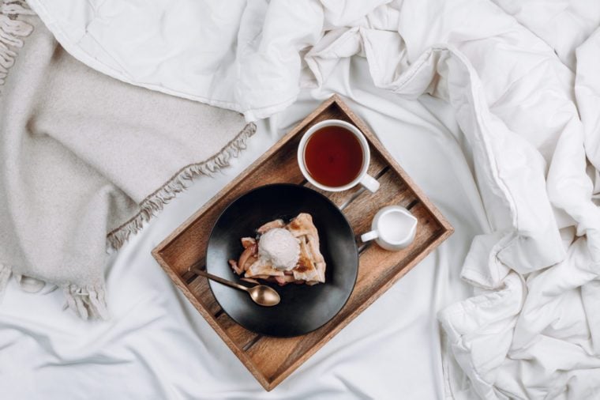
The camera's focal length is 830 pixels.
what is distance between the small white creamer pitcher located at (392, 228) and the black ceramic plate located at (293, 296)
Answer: 6.6 in
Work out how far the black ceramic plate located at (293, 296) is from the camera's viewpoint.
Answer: 45.2 in
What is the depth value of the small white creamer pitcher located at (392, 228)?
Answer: 45.1 in
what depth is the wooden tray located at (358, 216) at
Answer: 46.7 in
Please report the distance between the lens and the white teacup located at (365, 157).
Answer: 44.5 in
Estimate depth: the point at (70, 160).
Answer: 47.2 in
